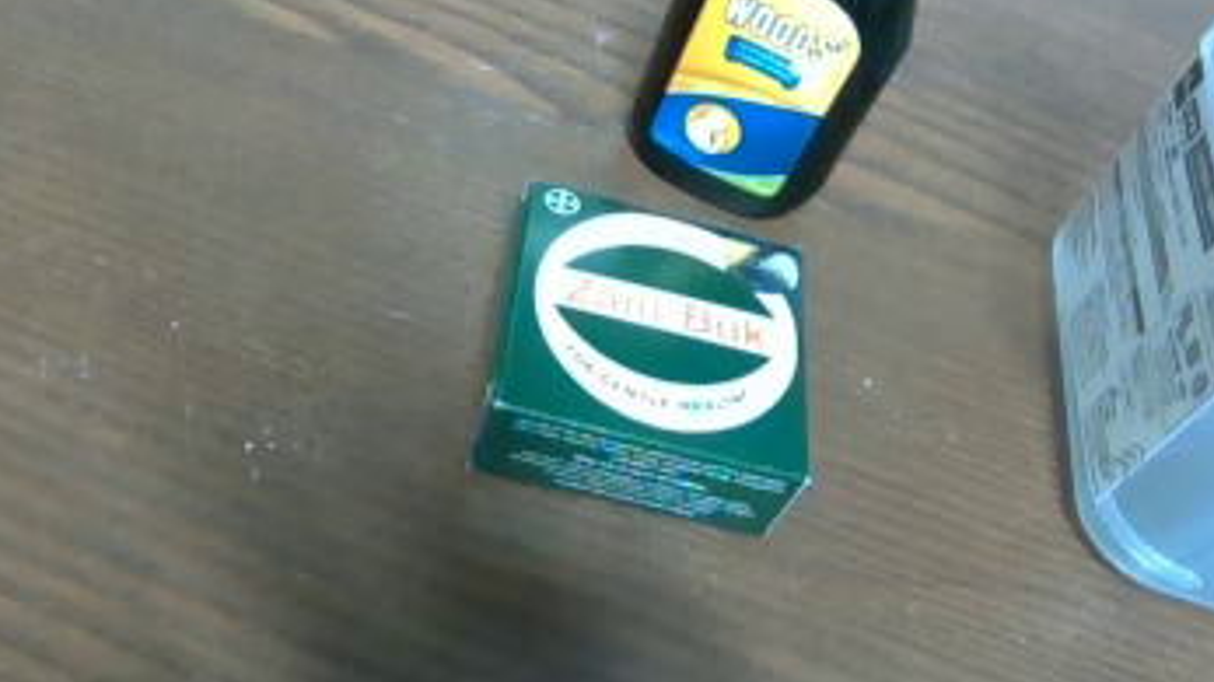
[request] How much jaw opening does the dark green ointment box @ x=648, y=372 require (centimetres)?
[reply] Approx. 6.3 cm
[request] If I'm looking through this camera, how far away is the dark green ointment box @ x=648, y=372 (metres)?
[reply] Approx. 0.225 m
